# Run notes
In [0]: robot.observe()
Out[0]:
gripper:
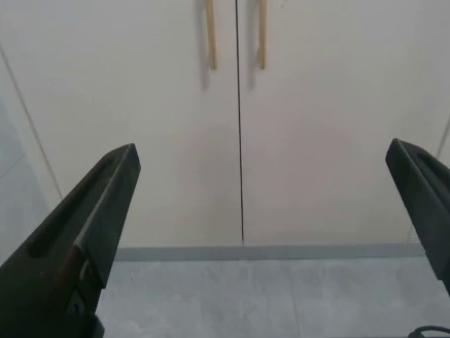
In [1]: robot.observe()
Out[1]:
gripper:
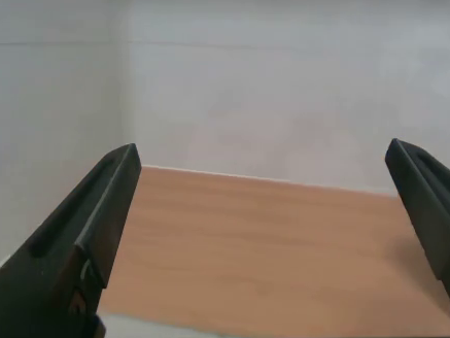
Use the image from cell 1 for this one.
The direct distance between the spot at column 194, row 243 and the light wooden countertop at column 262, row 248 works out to 145 mm.
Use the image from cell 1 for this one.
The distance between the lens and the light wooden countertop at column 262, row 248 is 728 mm.
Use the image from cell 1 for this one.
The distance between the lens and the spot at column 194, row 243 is 732 mm.
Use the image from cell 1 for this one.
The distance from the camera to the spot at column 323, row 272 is 656 mm.
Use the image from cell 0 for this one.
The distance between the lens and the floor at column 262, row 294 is 875 mm.
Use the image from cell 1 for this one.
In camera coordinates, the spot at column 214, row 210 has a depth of 876 mm.
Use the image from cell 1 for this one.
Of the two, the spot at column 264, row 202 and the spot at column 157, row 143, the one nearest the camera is the spot at column 264, row 202.
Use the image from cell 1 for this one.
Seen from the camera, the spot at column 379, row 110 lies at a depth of 900 mm.
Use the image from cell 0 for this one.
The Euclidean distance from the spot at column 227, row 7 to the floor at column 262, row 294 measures 683 mm.
